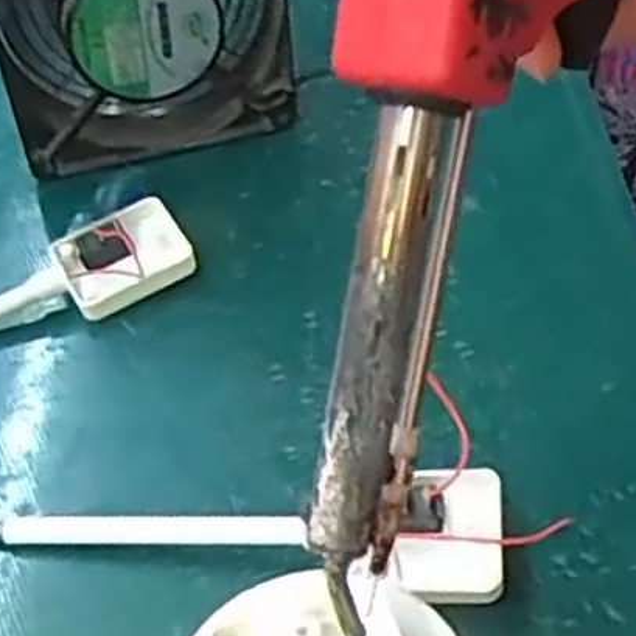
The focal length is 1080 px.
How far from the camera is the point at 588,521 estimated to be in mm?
332

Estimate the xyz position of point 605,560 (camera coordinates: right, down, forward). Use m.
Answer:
(0.086, 0.073, 0.324)

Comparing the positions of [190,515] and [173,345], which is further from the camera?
[173,345]

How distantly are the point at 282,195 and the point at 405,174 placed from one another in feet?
0.866

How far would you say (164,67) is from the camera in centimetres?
45.0

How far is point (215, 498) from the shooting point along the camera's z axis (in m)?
0.348

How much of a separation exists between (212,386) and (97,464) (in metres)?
0.048

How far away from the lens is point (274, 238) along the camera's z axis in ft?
1.435

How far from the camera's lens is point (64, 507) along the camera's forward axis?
345mm

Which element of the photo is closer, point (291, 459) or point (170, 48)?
point (291, 459)

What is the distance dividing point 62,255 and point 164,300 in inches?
1.72

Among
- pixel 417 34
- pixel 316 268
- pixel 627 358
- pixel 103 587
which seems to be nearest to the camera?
pixel 417 34

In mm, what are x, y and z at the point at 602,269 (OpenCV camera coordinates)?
(114, -19, 426)

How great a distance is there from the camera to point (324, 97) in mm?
496

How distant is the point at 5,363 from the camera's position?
40.0 cm

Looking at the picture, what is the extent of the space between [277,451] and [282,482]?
12mm

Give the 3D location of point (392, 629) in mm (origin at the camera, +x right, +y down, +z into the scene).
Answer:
(16, 65, 227)

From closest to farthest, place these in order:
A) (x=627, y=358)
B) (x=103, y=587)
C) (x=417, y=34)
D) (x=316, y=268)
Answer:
(x=417, y=34)
(x=103, y=587)
(x=627, y=358)
(x=316, y=268)

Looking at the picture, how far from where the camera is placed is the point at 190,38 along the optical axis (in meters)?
0.445

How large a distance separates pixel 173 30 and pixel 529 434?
219 mm

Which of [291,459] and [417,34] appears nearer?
[417,34]

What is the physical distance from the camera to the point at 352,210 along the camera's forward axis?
447 mm
